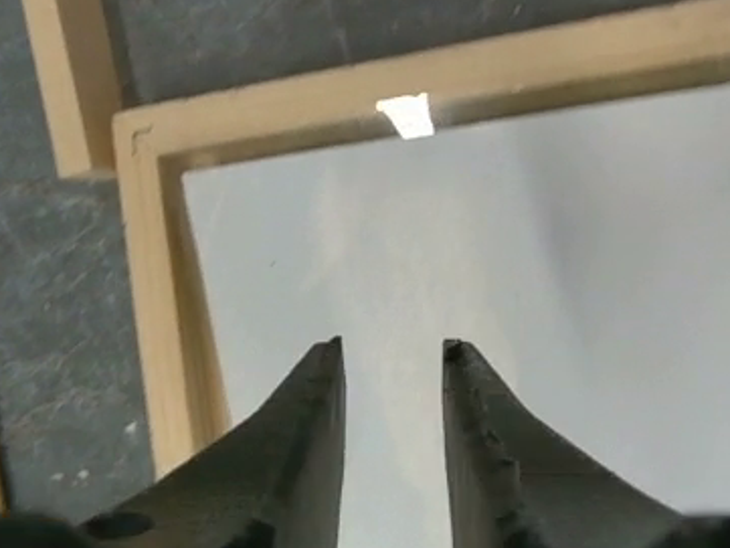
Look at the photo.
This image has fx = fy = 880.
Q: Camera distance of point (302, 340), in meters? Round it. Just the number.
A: 0.27
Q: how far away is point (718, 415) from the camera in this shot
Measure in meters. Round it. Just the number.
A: 0.23
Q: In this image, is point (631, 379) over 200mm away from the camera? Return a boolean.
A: true
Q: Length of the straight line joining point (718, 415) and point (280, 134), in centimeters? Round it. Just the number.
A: 14
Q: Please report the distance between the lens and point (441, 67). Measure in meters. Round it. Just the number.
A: 0.23
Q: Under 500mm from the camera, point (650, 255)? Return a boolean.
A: true
